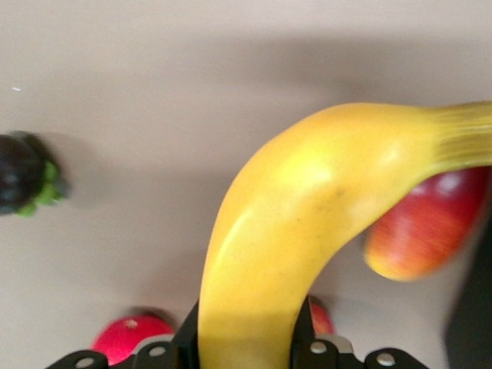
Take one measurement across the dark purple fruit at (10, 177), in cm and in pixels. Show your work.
Actual span: about 6.3 cm
Opposite edges: (10, 132), (10, 214)
Span in the image = 214 - 132 = 82 px
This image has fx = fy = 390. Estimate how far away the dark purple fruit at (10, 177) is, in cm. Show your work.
Distance = focal length * actual span / span in the image = 390 * 6.3 / 82 = 30.0 cm
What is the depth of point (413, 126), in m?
0.105
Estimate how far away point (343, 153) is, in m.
0.102
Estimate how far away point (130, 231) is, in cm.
34.5
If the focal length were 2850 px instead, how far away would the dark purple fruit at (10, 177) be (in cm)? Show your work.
Distance = focal length * actual span / span in the image = 2850 * 6.3 / 82 = 219.0 cm
